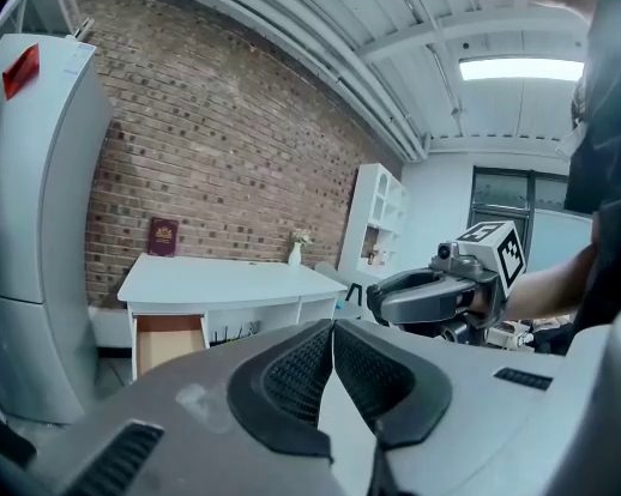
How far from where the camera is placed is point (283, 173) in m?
1.377

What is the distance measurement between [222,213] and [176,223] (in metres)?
0.302

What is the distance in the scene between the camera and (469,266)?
0.154 m

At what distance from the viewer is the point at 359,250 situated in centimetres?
180.6

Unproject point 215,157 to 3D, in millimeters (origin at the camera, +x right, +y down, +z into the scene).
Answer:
(-632, -576, 1036)

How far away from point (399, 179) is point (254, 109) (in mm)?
2448

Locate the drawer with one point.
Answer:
(168,343)

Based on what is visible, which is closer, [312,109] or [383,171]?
[312,109]

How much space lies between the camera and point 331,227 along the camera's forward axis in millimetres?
1866

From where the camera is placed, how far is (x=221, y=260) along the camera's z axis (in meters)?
1.218

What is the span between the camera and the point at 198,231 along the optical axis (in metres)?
1.094

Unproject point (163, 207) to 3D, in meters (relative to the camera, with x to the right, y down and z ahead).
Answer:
(-0.887, -0.223, 0.924)

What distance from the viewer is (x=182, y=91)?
768 millimetres

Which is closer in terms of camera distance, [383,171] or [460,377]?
[460,377]

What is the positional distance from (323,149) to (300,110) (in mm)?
409

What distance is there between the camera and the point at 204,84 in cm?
82.6

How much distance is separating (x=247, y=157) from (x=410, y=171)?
8.390 ft

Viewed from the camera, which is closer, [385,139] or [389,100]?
[389,100]
